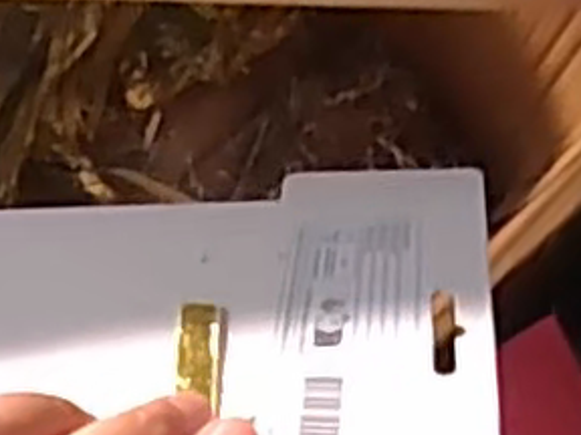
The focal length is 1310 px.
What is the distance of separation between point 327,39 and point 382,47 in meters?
0.043

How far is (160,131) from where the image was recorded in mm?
1006

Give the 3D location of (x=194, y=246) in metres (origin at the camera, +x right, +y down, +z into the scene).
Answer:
(-0.026, 0.008, 0.356)

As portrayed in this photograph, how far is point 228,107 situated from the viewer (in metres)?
1.009

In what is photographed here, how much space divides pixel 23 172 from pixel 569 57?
389 mm

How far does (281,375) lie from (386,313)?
3.3cm

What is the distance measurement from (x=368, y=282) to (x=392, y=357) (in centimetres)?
3.0

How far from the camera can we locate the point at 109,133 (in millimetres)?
997

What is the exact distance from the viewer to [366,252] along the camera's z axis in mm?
347

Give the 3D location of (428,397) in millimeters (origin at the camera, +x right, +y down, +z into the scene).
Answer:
(30, 40, 296)

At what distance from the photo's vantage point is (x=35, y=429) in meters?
0.255

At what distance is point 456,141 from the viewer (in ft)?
3.394

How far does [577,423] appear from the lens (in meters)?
0.499

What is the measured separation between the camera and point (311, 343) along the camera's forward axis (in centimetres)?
31.5

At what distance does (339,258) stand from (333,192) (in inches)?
1.46

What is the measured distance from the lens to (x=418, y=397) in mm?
297

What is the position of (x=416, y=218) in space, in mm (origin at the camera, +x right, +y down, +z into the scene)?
(33, 1, 358)
